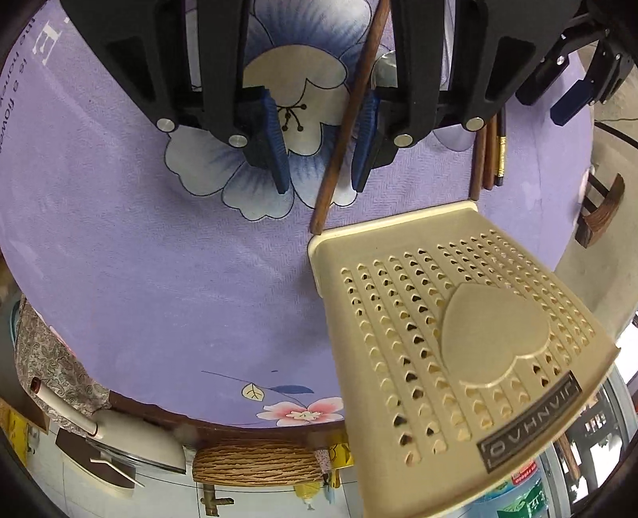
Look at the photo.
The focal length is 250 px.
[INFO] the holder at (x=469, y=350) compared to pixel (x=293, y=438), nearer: The holder at (x=469, y=350).
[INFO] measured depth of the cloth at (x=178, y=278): 153 millimetres.
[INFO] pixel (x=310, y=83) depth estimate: 102 millimetres.
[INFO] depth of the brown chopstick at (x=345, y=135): 119 millimetres.
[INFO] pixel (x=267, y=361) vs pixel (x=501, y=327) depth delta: 156 millimetres.
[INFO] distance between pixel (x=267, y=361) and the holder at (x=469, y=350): 210 millimetres.
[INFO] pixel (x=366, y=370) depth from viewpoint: 79 millimetres.
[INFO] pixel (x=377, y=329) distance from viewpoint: 93 millimetres.
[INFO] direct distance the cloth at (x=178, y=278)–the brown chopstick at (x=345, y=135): 143 millimetres.
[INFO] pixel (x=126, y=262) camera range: 134 millimetres.
